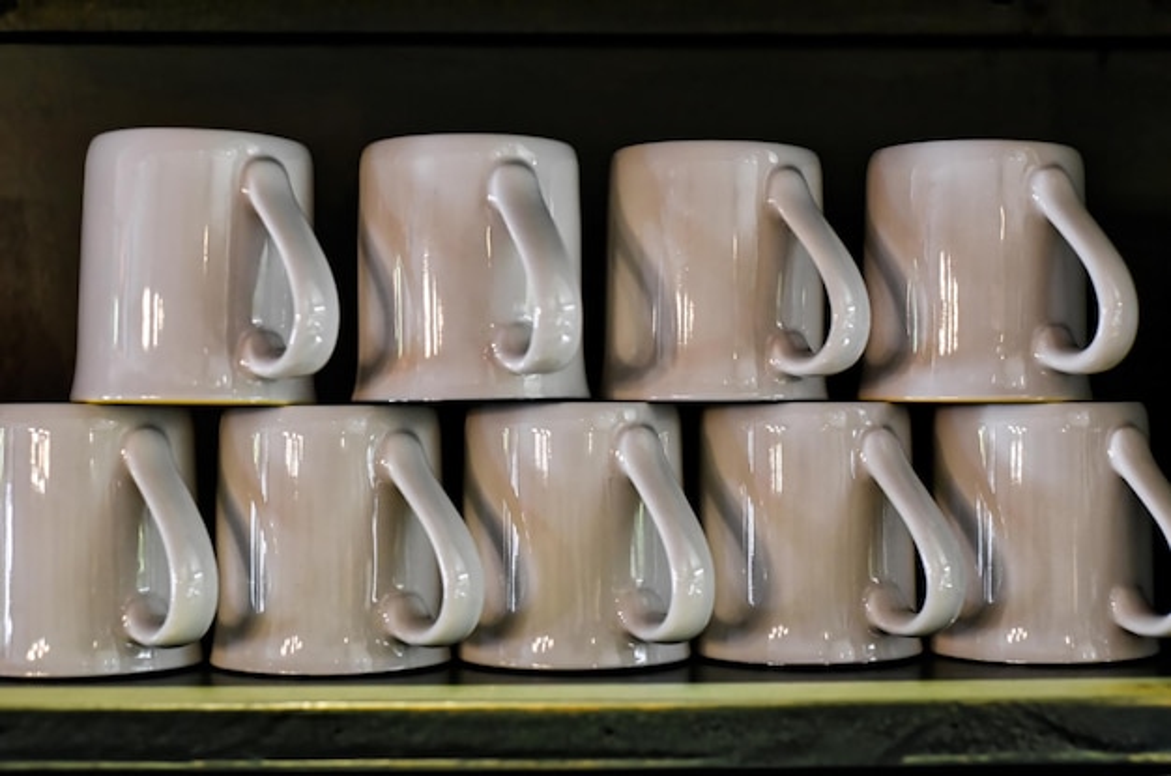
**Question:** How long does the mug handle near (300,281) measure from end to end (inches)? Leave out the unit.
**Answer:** 2.9

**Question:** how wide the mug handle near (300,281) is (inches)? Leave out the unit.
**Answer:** 0.6

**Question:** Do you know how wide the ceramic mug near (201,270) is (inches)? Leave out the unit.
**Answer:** 3.4

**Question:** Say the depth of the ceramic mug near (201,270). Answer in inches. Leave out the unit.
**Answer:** 36.8

